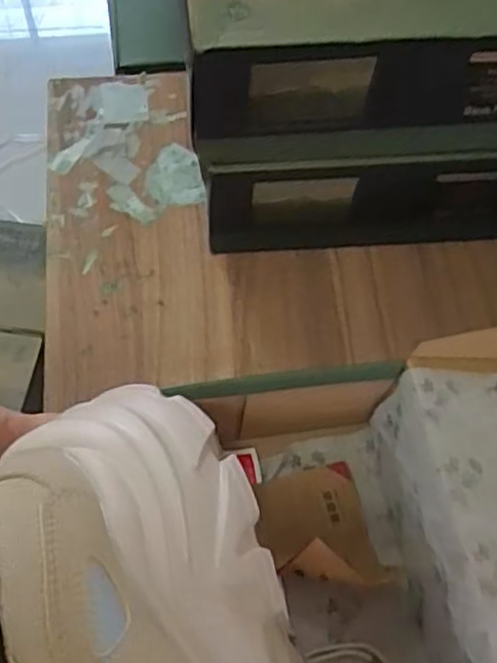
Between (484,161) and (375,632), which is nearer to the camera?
(375,632)

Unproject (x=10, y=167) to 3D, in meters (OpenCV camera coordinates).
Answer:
(-0.599, -0.411, 1.779)

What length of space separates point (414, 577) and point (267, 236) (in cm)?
34.2

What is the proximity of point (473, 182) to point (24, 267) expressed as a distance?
100.5cm

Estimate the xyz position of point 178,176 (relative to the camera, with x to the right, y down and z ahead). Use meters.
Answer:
(-0.077, -0.169, 0.780)

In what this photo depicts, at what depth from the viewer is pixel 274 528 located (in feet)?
1.98

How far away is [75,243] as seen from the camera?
731 millimetres

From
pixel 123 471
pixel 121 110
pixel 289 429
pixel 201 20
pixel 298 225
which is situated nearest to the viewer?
pixel 123 471

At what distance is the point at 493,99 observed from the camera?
0.59 meters

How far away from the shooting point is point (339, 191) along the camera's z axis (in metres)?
0.67

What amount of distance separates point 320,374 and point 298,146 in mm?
199

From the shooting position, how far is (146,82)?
2.735 feet

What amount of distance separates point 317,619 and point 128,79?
24.60 inches

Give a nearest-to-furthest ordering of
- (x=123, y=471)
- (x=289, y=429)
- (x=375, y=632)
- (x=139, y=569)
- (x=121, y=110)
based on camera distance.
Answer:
1. (x=139, y=569)
2. (x=123, y=471)
3. (x=375, y=632)
4. (x=289, y=429)
5. (x=121, y=110)

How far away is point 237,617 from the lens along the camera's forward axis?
248 mm

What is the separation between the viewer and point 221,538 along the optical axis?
0.26 m

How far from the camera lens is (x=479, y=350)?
0.56 meters

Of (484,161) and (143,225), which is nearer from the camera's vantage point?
(484,161)

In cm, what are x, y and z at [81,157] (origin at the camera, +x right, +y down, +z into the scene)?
(-18.4, -19.0, 78.0)

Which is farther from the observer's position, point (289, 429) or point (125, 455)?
point (289, 429)

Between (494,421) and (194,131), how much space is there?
327 mm

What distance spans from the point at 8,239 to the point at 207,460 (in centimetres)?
131.2

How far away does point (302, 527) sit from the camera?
1.986ft
